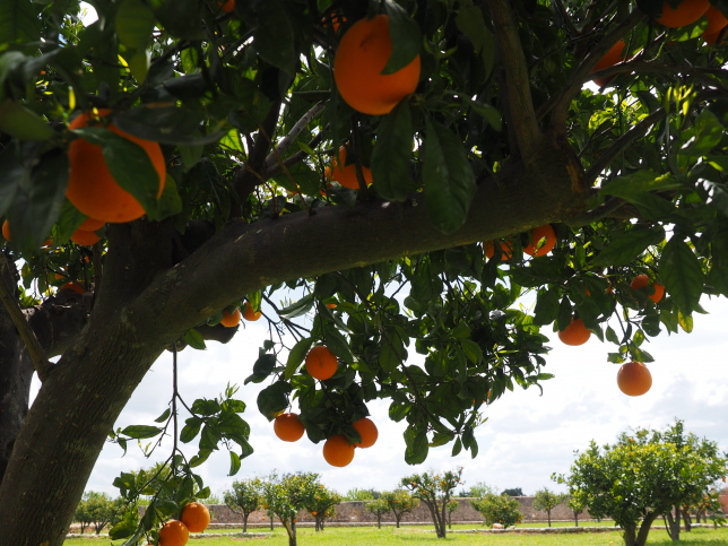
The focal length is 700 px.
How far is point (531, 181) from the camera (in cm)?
69.6
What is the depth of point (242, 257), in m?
0.798
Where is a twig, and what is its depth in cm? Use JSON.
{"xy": [8, 297], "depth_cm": 86.8}
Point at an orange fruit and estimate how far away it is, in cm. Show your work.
Position in the image: (100, 178)
Opposite edges: (79, 114), (124, 222)
Span in pixels = √((124 - 79)² + (222 - 114)²) = 117 px
Actual span ≈ 8.5 cm
Depth = focal length · actual span / span in pixels = 700 · 8.5 / 117 = 50.9 cm
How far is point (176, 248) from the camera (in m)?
0.950
